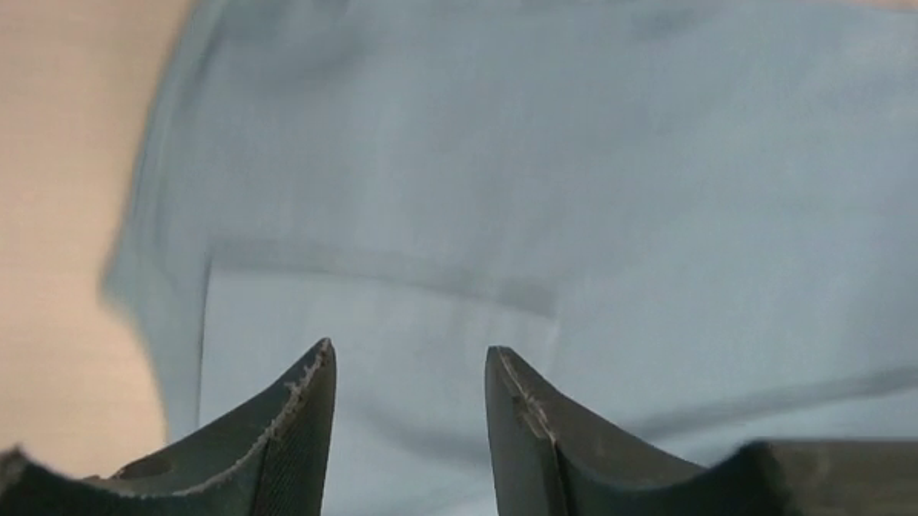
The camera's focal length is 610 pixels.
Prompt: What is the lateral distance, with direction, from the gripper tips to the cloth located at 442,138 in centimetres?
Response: right by 1.2 cm

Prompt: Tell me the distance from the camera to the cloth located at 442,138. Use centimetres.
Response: 31.3 cm

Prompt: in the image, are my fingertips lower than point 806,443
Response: no

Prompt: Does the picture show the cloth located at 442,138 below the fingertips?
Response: no

